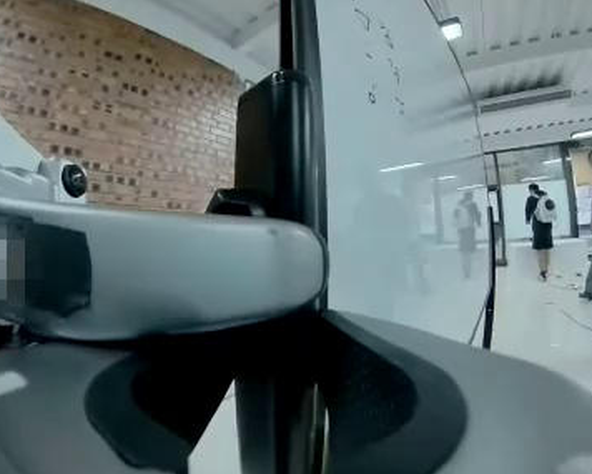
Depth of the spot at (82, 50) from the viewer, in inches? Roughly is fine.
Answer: 32
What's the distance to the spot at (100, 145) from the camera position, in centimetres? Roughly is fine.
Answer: 100
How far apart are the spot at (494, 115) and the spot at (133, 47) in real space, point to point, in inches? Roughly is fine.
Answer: 151
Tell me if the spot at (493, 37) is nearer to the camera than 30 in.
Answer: no
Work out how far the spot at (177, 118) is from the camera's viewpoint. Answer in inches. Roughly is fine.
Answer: 52
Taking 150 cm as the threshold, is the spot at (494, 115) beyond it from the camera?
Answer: yes
